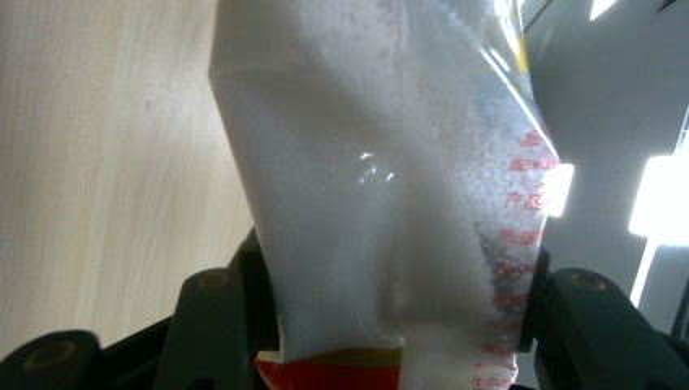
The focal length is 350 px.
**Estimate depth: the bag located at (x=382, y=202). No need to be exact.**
7 centimeters.

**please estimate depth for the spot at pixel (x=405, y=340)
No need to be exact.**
8 centimeters.

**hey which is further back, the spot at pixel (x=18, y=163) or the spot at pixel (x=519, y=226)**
The spot at pixel (x=18, y=163).

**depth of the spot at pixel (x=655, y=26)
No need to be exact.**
242 centimeters.

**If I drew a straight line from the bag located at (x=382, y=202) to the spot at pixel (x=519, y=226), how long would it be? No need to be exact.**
3 centimeters.

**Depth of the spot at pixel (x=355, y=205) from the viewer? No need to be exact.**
7 centimeters.

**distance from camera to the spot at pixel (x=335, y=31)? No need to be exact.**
6 centimeters.

